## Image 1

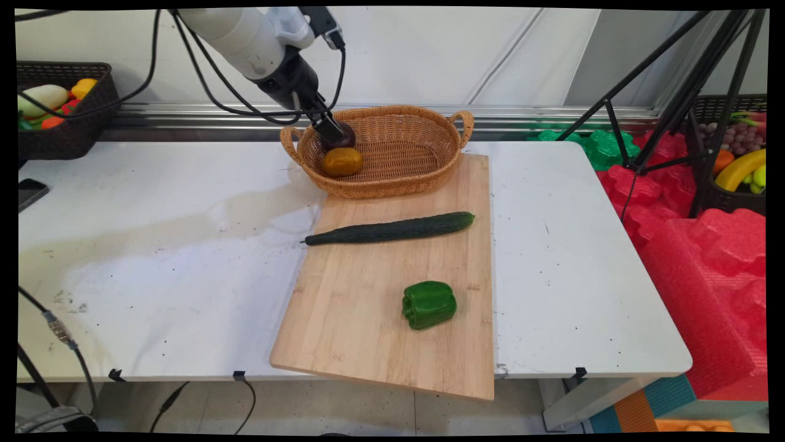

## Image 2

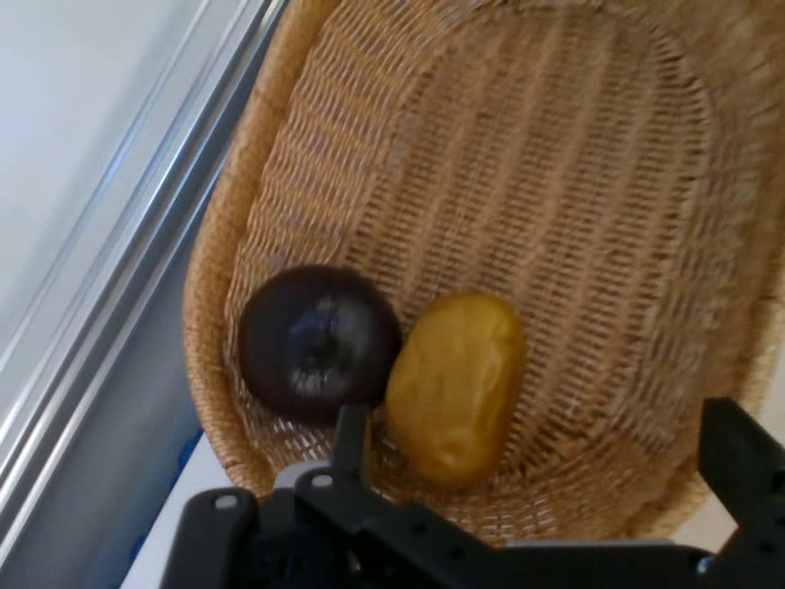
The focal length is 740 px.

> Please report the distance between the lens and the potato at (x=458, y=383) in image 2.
About 33.4 cm from the camera.
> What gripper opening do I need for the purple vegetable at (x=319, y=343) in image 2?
7.5 cm
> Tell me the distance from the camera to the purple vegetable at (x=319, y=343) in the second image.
34.3 cm from the camera.
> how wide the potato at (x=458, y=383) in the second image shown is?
About 6.0 cm across.
